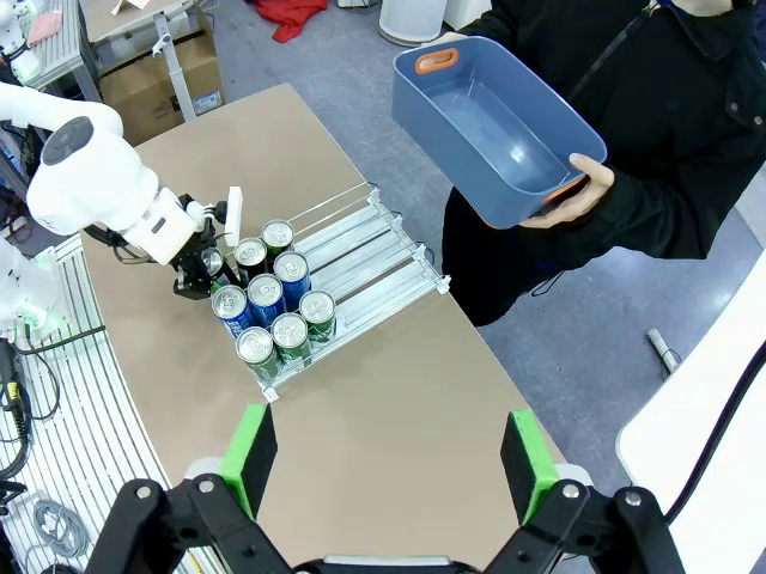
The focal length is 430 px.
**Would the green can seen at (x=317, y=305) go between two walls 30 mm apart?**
no

